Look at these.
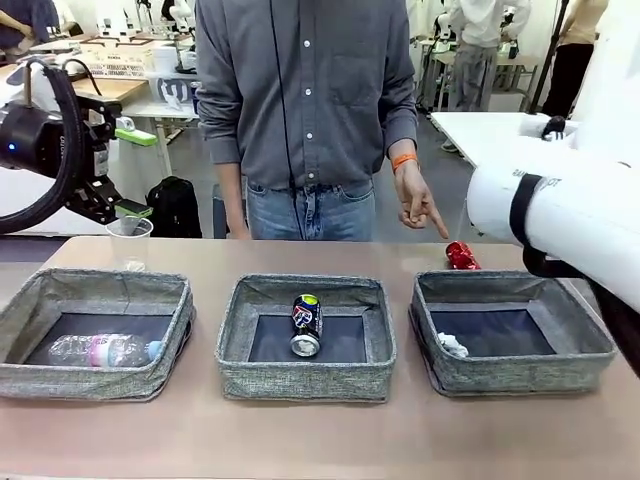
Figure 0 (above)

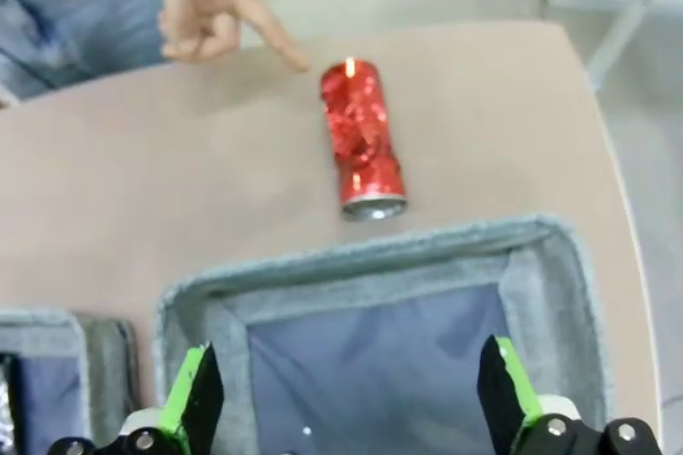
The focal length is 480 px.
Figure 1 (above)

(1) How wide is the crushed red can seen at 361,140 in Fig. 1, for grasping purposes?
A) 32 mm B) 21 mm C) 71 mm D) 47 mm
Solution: D) 47 mm
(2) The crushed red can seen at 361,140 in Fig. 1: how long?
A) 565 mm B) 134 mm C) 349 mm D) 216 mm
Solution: B) 134 mm
